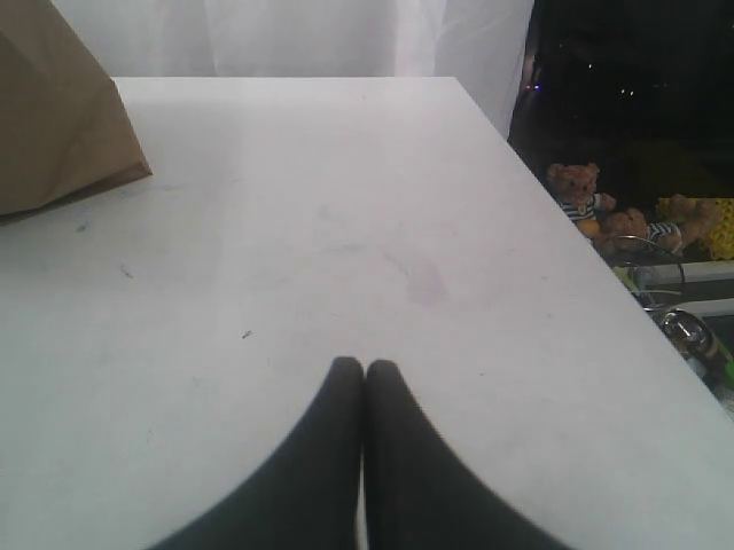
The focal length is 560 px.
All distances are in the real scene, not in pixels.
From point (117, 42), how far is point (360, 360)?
0.571 metres

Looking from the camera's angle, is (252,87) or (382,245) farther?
(252,87)

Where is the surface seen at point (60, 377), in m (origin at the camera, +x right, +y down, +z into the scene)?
(-0.163, 0.069, 0.305)

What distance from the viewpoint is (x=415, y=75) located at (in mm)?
765

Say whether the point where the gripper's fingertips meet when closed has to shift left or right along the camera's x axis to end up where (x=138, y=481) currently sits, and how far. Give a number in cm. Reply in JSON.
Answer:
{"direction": "left", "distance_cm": 10.2}

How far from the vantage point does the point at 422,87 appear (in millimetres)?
657

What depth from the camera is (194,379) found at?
0.306 meters

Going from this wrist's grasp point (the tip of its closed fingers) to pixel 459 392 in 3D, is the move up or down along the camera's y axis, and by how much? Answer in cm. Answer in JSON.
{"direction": "down", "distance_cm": 4.4}

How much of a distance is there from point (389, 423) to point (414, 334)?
24.7 centimetres

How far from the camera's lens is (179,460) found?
267 millimetres

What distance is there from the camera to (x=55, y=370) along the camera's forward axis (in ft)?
1.014

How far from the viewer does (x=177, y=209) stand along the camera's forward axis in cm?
43.5

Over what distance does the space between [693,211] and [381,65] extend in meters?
0.612

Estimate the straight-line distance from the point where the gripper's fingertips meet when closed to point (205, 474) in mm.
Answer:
174

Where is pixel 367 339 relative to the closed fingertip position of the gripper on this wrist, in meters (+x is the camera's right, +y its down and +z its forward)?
(0.002, 0.021, 0.211)

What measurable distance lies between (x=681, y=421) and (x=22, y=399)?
1.105ft

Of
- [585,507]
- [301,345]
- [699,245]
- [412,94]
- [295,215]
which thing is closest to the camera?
[585,507]

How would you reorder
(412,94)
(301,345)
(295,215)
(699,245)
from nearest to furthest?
(301,345), (295,215), (412,94), (699,245)

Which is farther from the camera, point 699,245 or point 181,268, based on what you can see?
point 699,245

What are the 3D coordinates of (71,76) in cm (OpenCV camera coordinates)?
(-19.7, -11.7, 38.3)

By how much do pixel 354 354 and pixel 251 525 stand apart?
0.261m

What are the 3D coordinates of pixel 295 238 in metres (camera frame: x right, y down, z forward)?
(-0.051, -0.008, 0.409)

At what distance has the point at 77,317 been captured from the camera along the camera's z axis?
1.120 ft

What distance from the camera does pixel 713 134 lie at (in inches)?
49.26

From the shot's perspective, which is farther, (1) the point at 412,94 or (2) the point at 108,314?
(1) the point at 412,94

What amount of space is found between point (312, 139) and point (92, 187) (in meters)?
0.197

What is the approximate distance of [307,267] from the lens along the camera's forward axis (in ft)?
1.258
